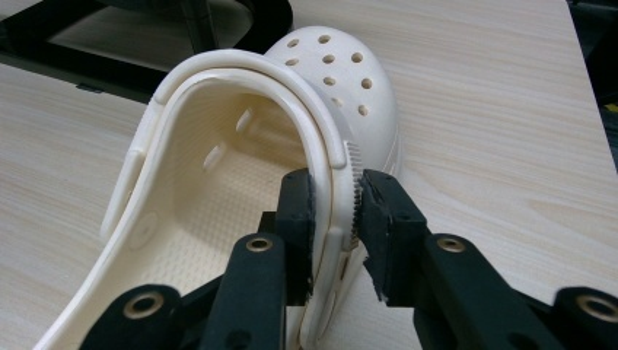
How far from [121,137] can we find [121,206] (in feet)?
0.424

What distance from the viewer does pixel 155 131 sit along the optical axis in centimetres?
12.1

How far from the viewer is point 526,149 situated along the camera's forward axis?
22.7cm

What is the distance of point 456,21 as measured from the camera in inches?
13.46

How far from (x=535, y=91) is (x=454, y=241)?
0.270 m

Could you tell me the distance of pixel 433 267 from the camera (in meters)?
0.064

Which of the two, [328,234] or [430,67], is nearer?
[328,234]

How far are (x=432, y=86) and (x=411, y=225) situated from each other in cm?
23.1

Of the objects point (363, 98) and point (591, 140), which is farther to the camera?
point (591, 140)

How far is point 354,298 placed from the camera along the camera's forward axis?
0.532ft

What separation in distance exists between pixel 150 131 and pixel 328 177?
0.072 m

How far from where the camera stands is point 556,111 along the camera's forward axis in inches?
9.96

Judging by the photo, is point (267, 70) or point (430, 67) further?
point (430, 67)

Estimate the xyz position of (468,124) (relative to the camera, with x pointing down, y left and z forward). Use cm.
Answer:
(-3.8, -12.3, 24.3)

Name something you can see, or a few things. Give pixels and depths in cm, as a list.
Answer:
- outer side wall (335, 212): 9.5 cm

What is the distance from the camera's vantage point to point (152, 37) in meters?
0.313

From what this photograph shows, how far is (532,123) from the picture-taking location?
244 millimetres

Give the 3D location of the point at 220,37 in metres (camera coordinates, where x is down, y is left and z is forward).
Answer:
(-0.138, 0.088, 0.316)
